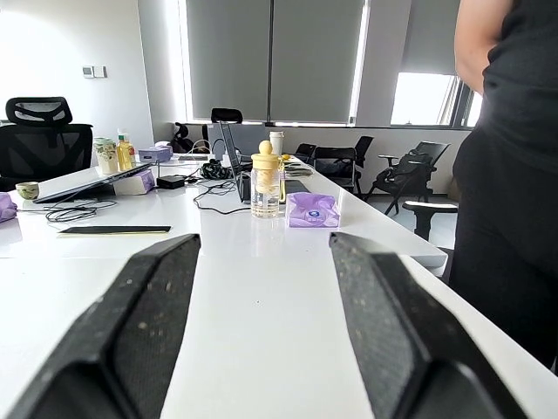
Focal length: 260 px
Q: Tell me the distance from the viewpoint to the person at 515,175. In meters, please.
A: 0.381 meters.
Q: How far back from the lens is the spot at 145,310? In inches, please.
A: 2.5 inches.
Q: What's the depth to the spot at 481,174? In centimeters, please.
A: 43.1 centimeters.
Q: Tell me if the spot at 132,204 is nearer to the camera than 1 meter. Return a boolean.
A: True
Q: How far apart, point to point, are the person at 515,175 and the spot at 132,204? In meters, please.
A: 0.839 meters.
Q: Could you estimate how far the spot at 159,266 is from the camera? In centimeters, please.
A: 7.0 centimeters.
